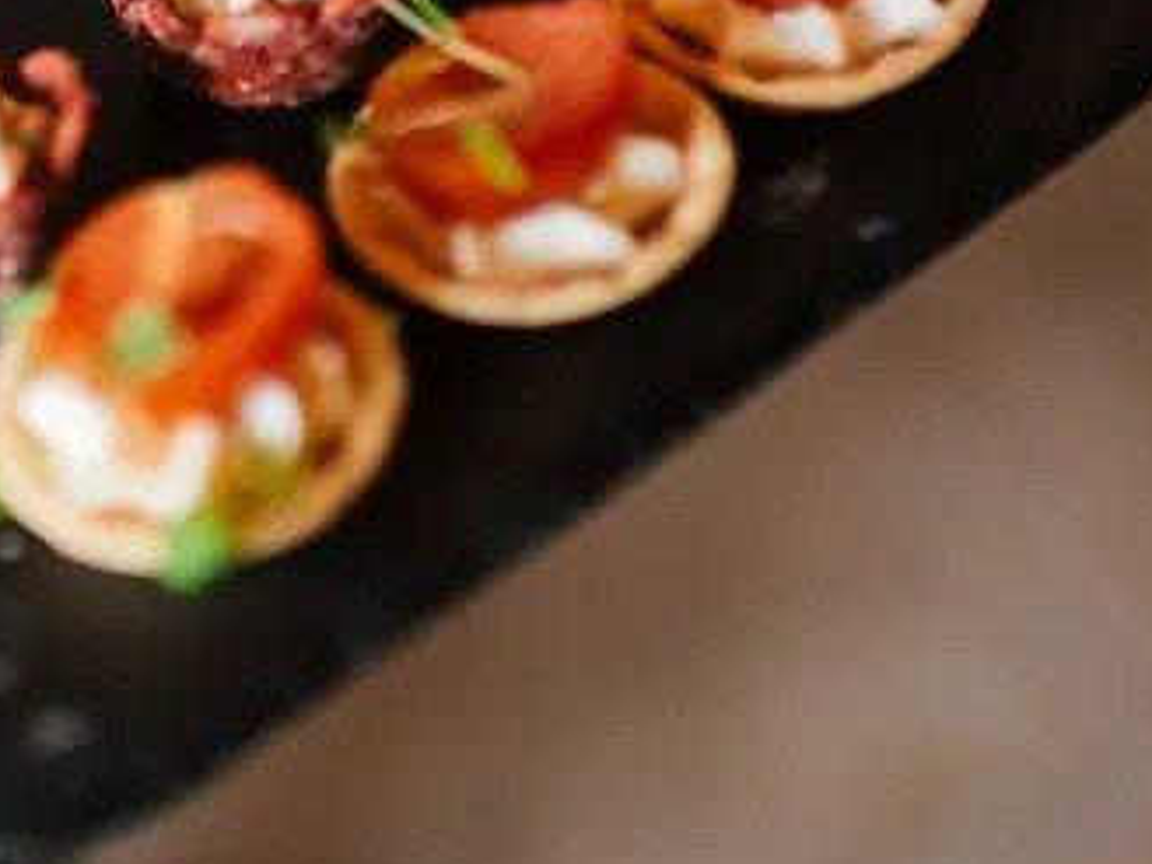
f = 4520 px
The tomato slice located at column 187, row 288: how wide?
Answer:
3.3 cm
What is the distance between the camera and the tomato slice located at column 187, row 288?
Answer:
48.5 cm
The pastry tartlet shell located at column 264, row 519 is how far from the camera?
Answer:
47.8 cm
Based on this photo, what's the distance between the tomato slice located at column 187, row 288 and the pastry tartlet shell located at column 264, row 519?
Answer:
2.6 cm
